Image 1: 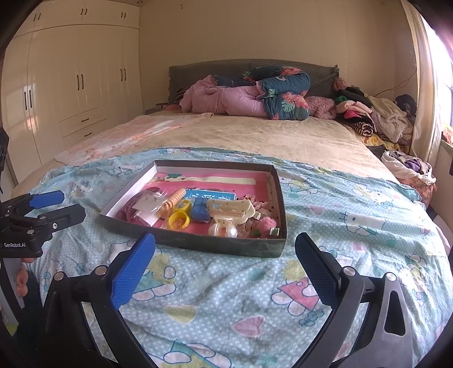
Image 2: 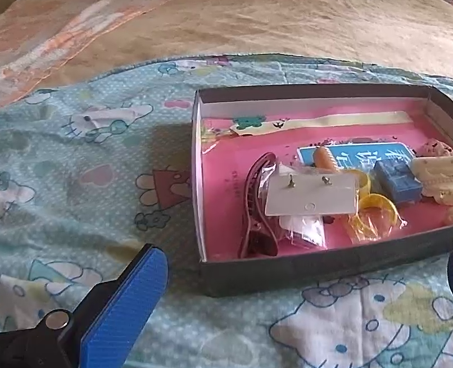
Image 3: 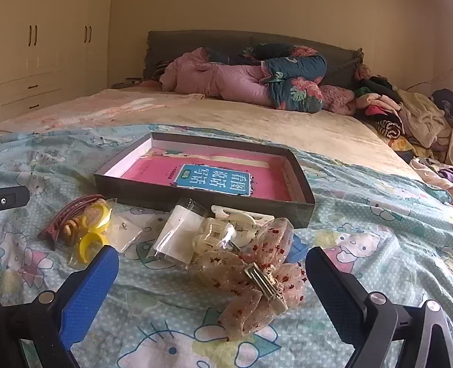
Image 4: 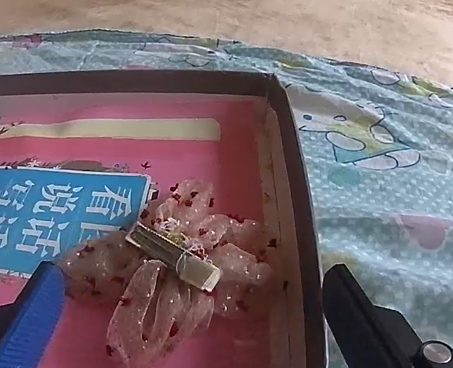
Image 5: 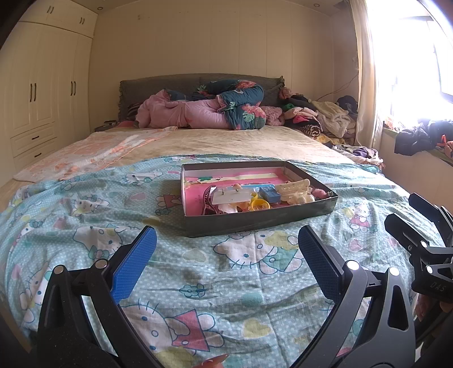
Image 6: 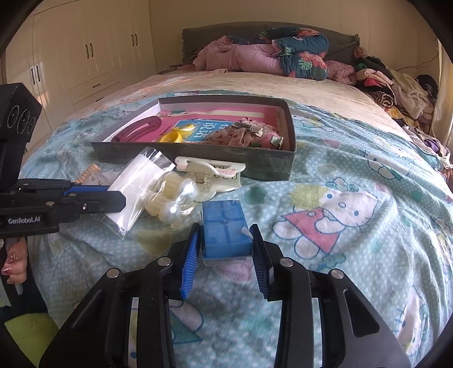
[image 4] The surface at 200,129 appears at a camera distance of 285 millimeters.
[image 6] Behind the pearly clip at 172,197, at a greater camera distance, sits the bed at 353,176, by 42 millimeters.
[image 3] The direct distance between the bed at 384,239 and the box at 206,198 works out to 256 millimeters.
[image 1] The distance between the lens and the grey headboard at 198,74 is 1856 millimeters.
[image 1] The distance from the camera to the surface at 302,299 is 154 millimeters.
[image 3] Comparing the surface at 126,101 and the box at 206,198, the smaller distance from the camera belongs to the box at 206,198.
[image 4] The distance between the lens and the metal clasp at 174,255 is 163 millimeters.
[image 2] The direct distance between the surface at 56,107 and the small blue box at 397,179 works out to 402 millimeters.
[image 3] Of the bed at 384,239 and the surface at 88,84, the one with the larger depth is the surface at 88,84.
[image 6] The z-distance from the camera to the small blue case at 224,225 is 107 millimeters.
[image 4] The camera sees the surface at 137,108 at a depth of 291 millimeters.
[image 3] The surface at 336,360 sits 133 millimeters from the camera.
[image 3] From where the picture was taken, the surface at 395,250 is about 240 millimeters away.
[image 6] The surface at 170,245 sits 132 millimeters from the camera.
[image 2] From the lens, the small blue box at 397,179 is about 262 millimeters away.
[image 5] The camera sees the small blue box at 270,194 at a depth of 329 millimeters.
